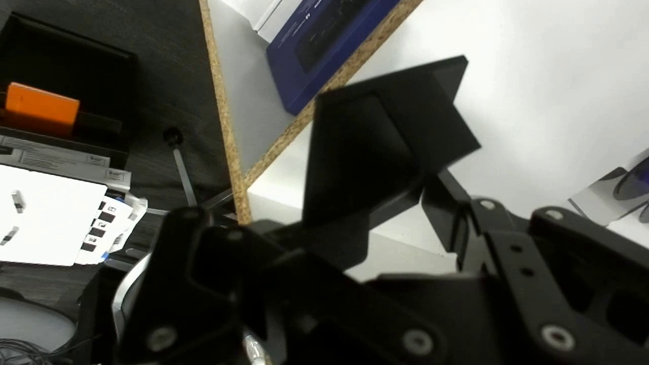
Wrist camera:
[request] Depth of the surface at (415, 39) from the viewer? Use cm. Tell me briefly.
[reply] The surface at (415, 39) sits about 18.9 cm away.
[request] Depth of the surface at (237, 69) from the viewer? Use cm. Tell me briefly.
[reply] The surface at (237, 69) sits about 34.6 cm away.
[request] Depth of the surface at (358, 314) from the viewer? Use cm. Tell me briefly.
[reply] The surface at (358, 314) sits about 7.6 cm away.
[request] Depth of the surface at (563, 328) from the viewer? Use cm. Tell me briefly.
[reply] The surface at (563, 328) sits about 7.2 cm away.
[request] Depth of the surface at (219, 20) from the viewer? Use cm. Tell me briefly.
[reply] The surface at (219, 20) sits about 39.5 cm away.
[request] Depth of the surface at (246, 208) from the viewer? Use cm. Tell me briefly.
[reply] The surface at (246, 208) sits about 22.9 cm away.
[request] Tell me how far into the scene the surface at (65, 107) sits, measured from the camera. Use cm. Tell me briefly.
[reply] The surface at (65, 107) sits about 93.9 cm away.
